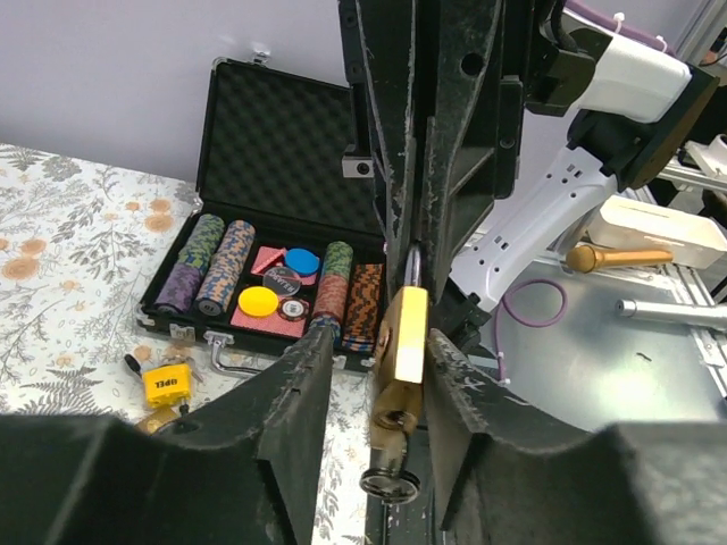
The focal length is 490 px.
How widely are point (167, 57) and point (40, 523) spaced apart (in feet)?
2.634

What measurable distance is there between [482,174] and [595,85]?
0.228 metres

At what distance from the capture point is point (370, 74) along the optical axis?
16.8 cm

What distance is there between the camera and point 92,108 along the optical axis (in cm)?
78.1

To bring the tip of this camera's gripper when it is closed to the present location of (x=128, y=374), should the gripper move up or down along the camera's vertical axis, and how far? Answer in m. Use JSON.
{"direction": "down", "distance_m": 0.095}

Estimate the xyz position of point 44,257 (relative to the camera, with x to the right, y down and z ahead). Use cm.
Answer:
(-41.8, -2.0, 65.3)

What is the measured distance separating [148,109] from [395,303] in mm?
773

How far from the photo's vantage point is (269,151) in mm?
717

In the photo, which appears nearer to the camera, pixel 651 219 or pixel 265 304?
pixel 265 304

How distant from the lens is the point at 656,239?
0.886 meters

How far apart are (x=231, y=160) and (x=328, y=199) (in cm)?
15.1

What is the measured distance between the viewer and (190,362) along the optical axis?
583 mm

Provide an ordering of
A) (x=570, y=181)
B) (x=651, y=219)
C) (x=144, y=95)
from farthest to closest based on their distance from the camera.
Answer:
1. (x=651, y=219)
2. (x=144, y=95)
3. (x=570, y=181)

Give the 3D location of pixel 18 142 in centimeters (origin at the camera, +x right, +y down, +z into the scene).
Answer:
(-57.6, -21.8, 83.4)

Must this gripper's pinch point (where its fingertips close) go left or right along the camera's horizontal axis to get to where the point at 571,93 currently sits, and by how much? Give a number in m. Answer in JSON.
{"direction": "right", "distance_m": 0.123}

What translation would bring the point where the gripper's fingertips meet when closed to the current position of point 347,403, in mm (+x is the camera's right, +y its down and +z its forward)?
(-23, 137, 435)

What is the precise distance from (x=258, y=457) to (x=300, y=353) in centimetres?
5.3

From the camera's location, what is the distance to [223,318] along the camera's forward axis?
1.991ft

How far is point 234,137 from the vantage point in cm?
71.0

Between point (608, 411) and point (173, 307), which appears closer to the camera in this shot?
point (173, 307)

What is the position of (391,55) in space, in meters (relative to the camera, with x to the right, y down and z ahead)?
(0.010, -0.074, 0.165)

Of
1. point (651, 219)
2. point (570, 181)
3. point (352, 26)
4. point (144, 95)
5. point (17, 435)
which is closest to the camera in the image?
point (17, 435)

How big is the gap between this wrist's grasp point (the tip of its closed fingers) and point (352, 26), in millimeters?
118

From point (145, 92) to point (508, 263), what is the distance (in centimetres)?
60.3

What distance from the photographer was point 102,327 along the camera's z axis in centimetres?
59.6

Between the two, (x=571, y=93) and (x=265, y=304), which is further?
(x=265, y=304)

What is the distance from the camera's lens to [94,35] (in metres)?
0.703
